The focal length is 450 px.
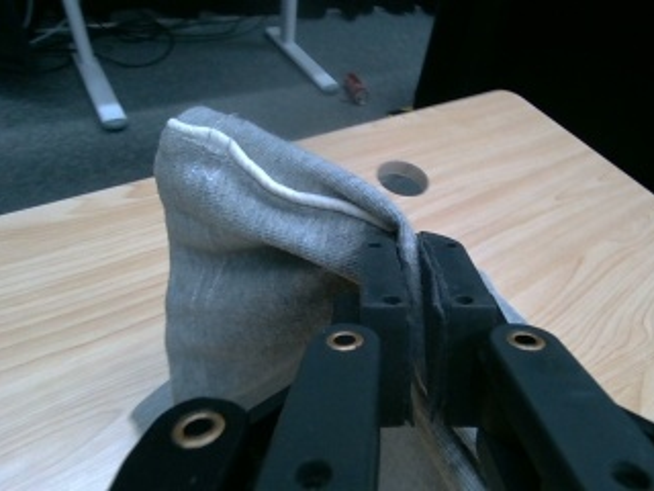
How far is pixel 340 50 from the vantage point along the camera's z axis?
1.971 meters

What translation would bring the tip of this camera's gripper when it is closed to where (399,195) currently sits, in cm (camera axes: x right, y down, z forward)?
(4.7, -5.3, 28.4)

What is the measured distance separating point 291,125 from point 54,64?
0.842 m

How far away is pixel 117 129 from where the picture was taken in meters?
1.418

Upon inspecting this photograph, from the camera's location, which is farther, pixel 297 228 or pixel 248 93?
pixel 248 93

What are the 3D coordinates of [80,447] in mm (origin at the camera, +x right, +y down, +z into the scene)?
(-127, 104, 239)

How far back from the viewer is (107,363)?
270mm

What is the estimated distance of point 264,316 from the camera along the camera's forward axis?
12.9 centimetres

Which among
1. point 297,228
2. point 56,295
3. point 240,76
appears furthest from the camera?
point 240,76

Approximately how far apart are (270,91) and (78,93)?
2.057 feet

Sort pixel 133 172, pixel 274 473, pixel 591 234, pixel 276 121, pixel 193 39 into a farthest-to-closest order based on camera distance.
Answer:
1. pixel 193 39
2. pixel 276 121
3. pixel 133 172
4. pixel 591 234
5. pixel 274 473

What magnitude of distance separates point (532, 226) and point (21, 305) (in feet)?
1.290

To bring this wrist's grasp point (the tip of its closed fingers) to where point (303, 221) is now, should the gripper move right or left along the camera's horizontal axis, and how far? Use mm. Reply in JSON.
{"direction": "left", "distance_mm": 25}

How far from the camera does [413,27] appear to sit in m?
2.244

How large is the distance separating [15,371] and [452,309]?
0.275 m

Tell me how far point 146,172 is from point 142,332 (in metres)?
1.132

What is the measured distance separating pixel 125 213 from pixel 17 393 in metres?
0.140

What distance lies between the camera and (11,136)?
1.347 m

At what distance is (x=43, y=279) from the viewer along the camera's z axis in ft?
0.988

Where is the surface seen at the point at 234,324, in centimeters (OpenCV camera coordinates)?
(-2.7, 2.3, 13.2)

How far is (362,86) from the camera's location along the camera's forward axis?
172.1cm

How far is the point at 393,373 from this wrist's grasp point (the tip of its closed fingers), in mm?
38

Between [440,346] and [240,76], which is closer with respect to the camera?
[440,346]

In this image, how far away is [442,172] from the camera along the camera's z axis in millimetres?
425

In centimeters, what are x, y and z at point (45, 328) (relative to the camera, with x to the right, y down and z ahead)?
(-16.8, 5.0, 27.9)

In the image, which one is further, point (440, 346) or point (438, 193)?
point (438, 193)

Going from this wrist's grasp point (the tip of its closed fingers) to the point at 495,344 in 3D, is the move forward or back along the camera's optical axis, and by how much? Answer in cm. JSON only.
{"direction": "back", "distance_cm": 4.4}
